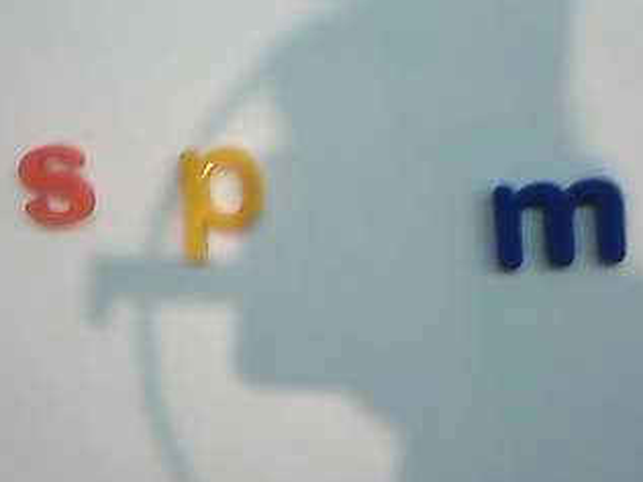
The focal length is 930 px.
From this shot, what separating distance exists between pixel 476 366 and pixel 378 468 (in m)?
0.04

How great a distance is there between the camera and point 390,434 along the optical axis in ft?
0.87

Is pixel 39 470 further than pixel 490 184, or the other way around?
pixel 39 470

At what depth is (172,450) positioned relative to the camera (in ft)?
0.90

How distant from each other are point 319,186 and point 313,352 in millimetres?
47

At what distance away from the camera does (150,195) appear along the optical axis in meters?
0.27

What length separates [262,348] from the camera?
0.876 ft

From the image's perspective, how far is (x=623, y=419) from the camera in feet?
0.85

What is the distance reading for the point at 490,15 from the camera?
251 mm

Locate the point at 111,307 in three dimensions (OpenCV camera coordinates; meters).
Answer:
(-0.062, 0.019, 0.270)

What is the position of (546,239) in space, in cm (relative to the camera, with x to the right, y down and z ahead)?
(6.0, 0.0, 25.3)

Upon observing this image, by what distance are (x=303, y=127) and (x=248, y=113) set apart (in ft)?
0.05

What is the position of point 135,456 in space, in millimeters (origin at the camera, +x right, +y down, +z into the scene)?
(-55, 64, 274)

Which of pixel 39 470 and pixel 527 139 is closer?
pixel 527 139

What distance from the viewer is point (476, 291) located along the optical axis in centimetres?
25.9

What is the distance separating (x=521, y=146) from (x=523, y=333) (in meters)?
0.05

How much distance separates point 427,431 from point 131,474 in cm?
8.9

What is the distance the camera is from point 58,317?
272 mm

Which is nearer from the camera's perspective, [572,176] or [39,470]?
[572,176]

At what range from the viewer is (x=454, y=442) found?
26.5cm

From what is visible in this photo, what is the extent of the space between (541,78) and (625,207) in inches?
1.60
